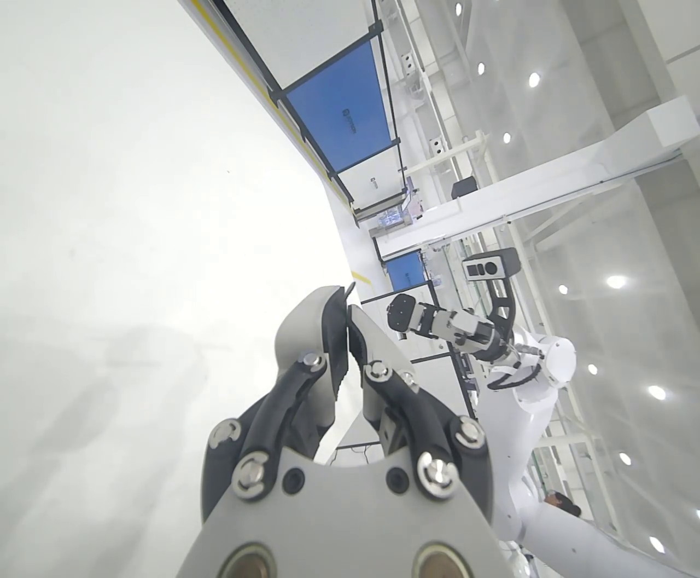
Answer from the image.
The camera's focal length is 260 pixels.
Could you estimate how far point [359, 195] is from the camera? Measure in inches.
162.8 in

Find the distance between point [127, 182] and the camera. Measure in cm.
17.2 cm

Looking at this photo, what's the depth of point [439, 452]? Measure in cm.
6.1 cm

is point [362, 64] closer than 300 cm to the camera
yes

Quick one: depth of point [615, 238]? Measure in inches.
106.4 in

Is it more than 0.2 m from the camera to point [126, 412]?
no

